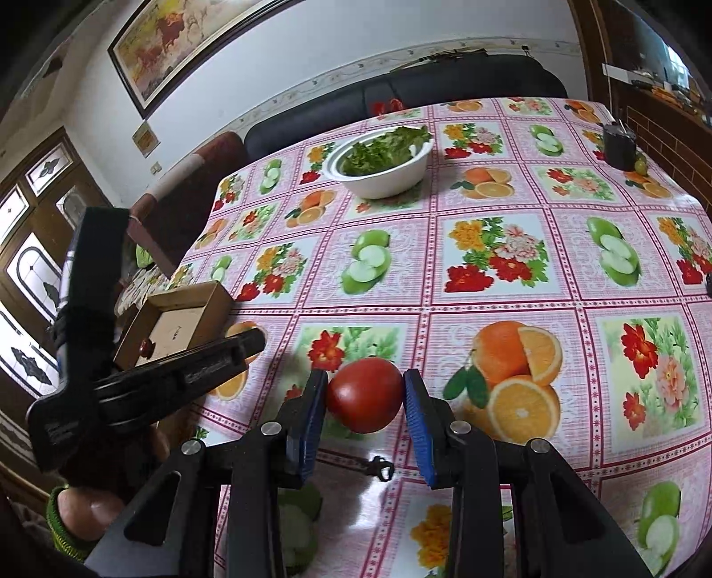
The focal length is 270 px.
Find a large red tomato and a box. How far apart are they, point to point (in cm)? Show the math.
Large red tomato: at (364, 394), depth ≈ 10.5 cm
Box: at (184, 318), depth ≈ 32.8 cm
Gap in the image plane ≈ 25.5 cm
Depth gap = 32.8 − 10.5 = 22.3 cm
Straight-line distance = √(gap in the image plane² + depth gap²) = √(25.5² + 22.3²) = 33.9 cm
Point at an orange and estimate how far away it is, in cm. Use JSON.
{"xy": [542, 348], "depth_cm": 15.4}
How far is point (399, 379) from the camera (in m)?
0.11
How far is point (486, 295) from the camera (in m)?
0.20
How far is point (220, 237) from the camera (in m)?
0.45
